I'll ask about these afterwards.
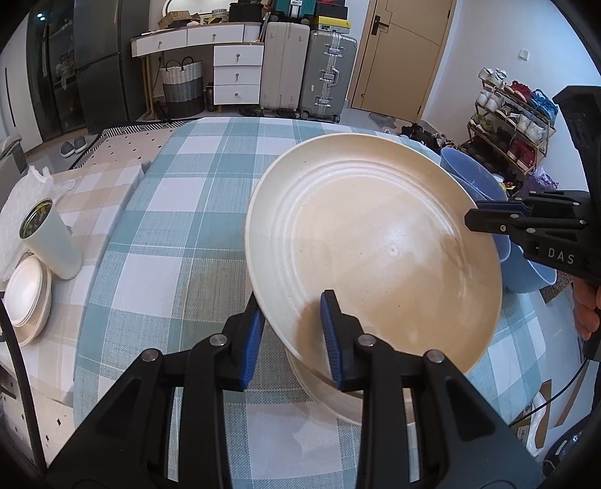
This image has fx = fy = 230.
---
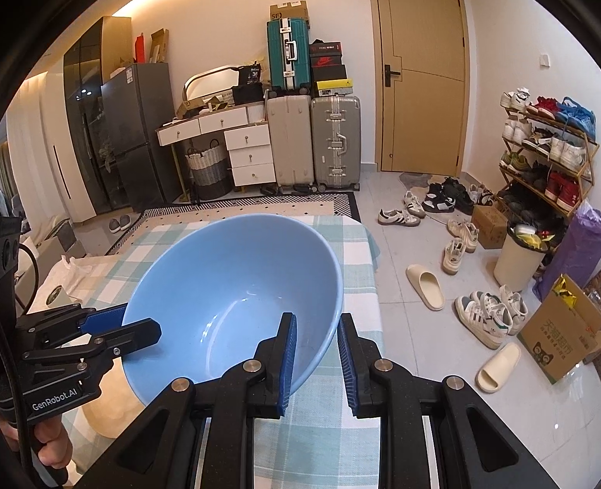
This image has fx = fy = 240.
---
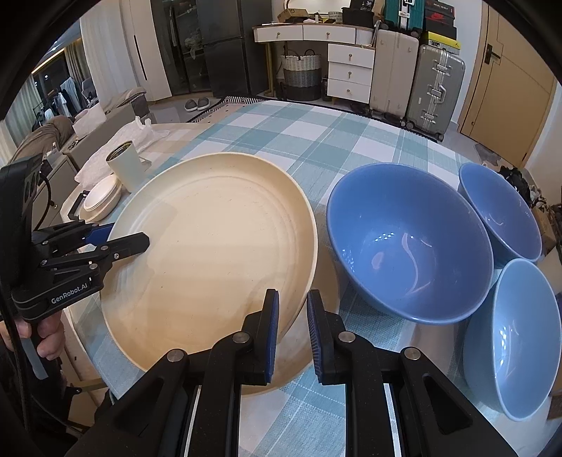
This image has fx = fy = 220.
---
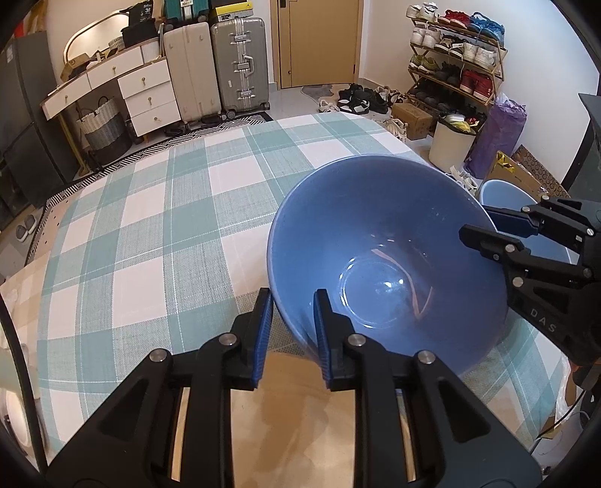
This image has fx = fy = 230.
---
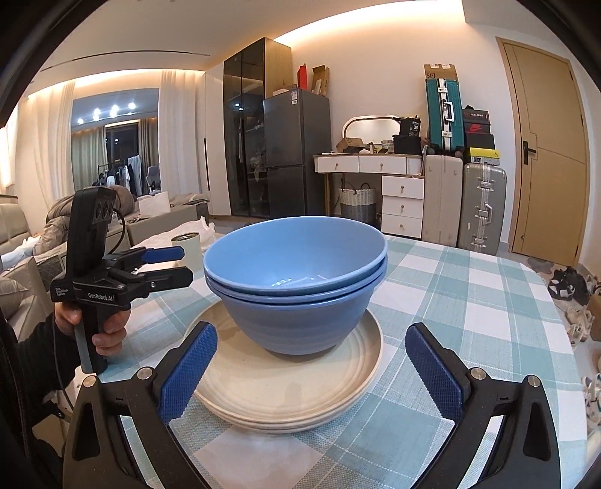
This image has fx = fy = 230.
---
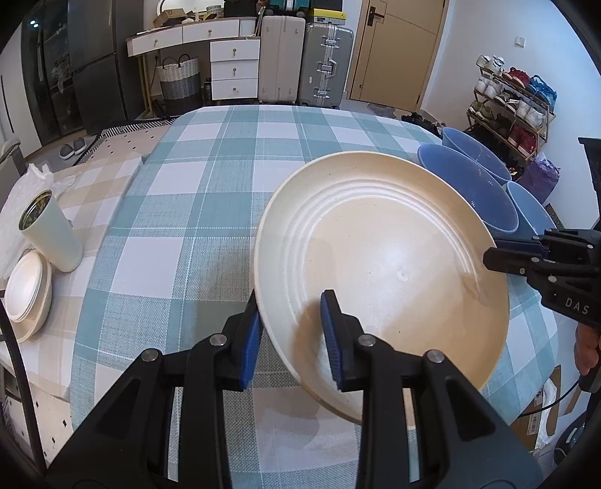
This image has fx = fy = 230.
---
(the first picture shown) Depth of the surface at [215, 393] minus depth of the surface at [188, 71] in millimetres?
-1443 mm.
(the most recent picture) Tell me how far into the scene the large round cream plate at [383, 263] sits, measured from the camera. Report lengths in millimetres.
175 mm.
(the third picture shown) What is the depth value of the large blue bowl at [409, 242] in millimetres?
244 mm.
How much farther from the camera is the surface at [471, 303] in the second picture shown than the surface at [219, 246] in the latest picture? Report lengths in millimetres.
564 mm.
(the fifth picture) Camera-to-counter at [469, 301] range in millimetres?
327 mm.
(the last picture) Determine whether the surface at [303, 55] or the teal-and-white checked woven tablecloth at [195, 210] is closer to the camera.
The teal-and-white checked woven tablecloth at [195, 210].
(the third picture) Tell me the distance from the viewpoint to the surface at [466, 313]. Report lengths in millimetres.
121 mm.
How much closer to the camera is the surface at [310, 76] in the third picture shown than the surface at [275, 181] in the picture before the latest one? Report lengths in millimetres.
991 mm.
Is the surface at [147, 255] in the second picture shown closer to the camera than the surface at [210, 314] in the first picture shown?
No.
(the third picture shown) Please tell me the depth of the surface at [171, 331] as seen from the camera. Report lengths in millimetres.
136 mm.
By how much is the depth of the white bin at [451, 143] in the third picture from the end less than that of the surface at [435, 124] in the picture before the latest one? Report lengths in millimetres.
316 mm.
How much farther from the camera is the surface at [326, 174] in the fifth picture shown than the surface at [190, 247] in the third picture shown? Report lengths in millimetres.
2111 mm.
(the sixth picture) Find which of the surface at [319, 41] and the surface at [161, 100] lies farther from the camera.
The surface at [161, 100].
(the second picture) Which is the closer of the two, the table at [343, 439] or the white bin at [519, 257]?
The table.
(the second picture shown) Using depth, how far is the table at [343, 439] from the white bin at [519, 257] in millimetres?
1186 mm.
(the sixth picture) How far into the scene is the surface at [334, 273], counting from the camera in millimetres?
161 mm.
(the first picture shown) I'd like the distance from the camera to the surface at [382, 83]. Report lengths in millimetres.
2248 mm.
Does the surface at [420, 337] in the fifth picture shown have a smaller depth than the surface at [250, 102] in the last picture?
Yes.
